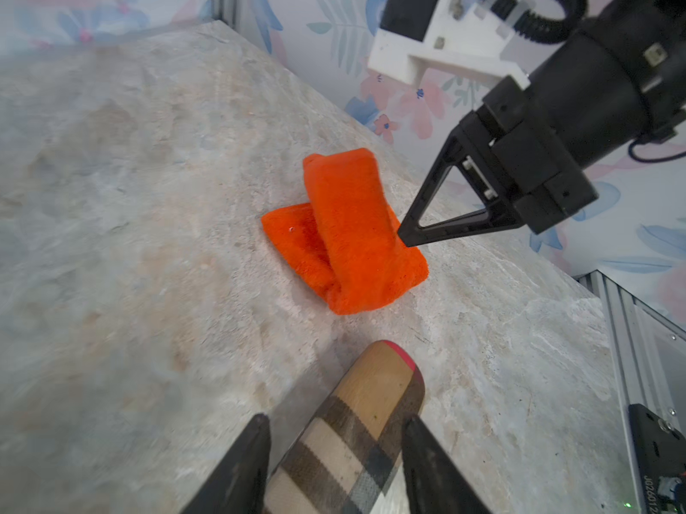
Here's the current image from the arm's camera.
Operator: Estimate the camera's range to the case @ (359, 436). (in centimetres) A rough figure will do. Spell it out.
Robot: eighteen centimetres
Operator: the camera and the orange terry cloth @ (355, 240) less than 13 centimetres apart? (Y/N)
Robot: N
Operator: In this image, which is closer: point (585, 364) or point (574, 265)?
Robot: point (585, 364)
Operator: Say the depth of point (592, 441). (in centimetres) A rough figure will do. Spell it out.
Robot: thirty centimetres
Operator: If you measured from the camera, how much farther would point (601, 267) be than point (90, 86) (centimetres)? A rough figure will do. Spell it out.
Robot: twenty centimetres
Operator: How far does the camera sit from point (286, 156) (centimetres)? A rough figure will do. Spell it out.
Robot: thirty-four centimetres
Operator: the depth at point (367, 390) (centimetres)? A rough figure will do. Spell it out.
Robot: twenty centimetres
